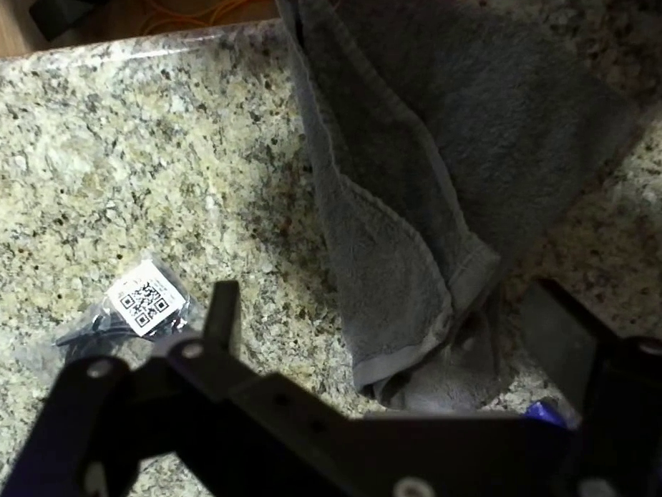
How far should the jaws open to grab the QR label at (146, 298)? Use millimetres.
51 millimetres
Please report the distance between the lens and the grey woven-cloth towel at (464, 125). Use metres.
0.370 metres
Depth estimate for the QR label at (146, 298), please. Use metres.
0.466 metres
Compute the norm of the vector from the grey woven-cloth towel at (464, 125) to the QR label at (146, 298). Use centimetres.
29.8 centimetres
